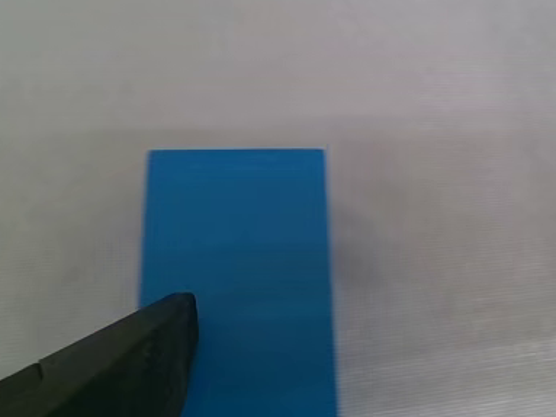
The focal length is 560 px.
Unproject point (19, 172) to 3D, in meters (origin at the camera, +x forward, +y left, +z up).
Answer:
(0.169, 0.074, 0.010)

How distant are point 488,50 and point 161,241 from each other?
0.136 m

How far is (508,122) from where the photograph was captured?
0.180m

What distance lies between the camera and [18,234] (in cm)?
16.1

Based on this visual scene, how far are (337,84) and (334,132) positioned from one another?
0.018 meters

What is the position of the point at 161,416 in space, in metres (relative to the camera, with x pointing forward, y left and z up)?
(0.091, 0.018, -0.033)

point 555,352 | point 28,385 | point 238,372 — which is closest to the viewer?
point 28,385

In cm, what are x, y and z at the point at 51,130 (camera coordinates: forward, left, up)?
(17.5, 6.7, 2.3)

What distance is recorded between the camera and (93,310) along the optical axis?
153 millimetres

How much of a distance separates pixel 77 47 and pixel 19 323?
8.9cm

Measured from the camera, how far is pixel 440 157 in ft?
0.572

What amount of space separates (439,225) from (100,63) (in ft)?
0.386

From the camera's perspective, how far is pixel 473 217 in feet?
0.546

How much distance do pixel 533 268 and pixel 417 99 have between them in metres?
0.065

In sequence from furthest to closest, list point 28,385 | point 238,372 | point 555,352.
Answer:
point 555,352 → point 238,372 → point 28,385

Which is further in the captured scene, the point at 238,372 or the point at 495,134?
the point at 495,134

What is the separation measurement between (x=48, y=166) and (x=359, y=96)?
97 millimetres

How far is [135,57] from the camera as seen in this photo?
7.32 inches

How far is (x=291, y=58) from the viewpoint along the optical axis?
0.187 metres

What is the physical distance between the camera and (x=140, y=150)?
0.566ft

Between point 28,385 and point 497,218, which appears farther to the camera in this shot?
point 497,218

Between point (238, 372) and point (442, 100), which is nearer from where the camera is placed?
point (238, 372)

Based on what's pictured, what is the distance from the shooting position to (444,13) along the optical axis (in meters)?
0.197
